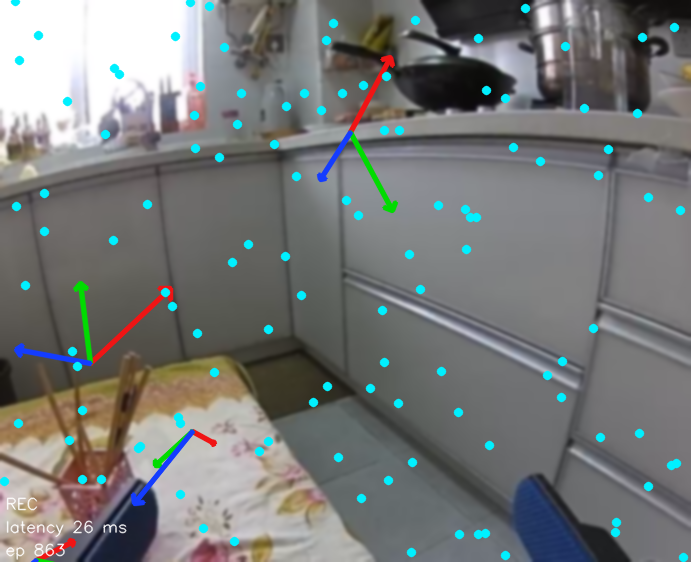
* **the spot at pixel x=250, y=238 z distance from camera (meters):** 1.45
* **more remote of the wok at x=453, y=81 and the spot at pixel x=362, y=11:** spot at pixel x=362, y=11
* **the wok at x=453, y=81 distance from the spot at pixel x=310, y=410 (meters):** 1.00
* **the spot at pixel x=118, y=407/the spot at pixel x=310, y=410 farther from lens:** spot at pixel x=310, y=410
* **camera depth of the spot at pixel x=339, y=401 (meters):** 1.31
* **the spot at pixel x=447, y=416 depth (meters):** 0.90
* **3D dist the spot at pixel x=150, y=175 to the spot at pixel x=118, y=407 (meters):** 1.01
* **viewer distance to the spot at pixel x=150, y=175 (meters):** 1.24
